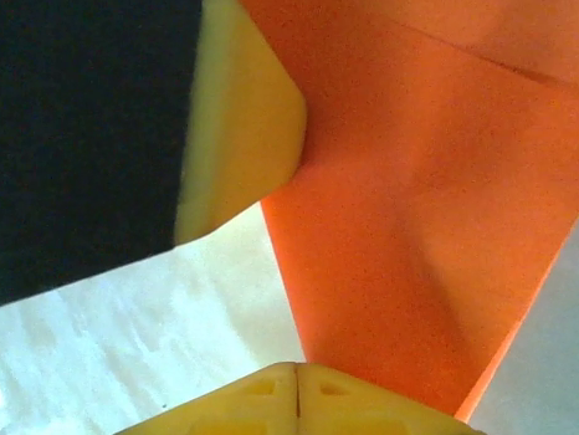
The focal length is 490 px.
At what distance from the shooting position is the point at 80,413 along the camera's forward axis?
168 mm

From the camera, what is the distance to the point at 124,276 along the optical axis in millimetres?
141

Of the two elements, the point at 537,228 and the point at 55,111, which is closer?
the point at 55,111

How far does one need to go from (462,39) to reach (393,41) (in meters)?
0.01

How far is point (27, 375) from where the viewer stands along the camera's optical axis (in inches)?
7.39

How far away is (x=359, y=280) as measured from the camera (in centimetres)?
9.4

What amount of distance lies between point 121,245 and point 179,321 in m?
0.07

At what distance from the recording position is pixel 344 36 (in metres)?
0.09

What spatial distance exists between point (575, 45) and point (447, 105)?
20 millimetres

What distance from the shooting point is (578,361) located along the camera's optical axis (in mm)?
75

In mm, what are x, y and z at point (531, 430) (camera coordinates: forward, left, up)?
(81, -40, -35)

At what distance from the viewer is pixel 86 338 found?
159 millimetres

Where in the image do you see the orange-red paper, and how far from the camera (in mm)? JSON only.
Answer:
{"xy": [441, 187], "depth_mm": 83}

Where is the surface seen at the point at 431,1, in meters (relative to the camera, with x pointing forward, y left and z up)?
(0.079, -0.024, 0.036)

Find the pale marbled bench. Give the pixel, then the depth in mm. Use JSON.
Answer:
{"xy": [143, 322], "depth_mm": 139}

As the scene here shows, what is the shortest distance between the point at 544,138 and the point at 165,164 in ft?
0.18

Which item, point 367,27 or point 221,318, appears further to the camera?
point 221,318

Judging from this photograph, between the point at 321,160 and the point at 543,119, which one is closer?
the point at 543,119

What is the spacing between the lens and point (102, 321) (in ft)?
0.50
